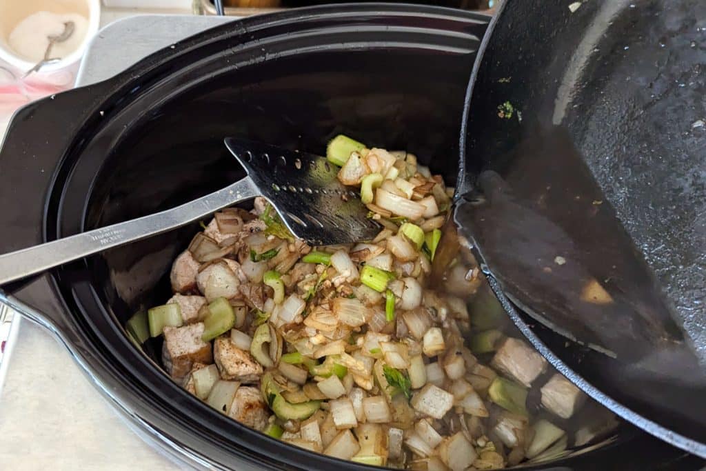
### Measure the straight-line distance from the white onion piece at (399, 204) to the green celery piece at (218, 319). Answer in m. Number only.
0.112

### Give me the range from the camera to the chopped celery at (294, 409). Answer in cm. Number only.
40.8

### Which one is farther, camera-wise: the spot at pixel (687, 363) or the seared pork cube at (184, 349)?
seared pork cube at (184, 349)

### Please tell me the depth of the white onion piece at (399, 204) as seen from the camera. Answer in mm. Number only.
450

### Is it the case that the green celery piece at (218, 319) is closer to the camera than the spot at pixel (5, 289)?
No

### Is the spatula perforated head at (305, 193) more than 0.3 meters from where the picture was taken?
Yes

